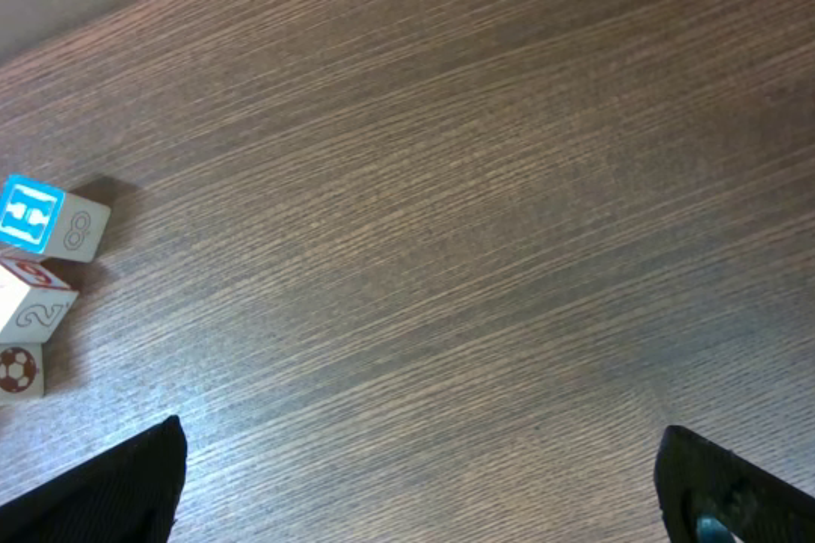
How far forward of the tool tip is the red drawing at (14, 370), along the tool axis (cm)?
11.0
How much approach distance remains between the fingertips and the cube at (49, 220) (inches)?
5.2
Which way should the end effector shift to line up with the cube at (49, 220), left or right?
left
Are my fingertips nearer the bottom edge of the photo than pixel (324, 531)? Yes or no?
No
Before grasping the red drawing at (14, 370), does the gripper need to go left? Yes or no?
Yes
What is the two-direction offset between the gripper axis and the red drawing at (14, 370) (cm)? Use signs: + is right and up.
-18.8, -6.3
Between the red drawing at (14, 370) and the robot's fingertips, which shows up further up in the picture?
The red drawing at (14, 370)
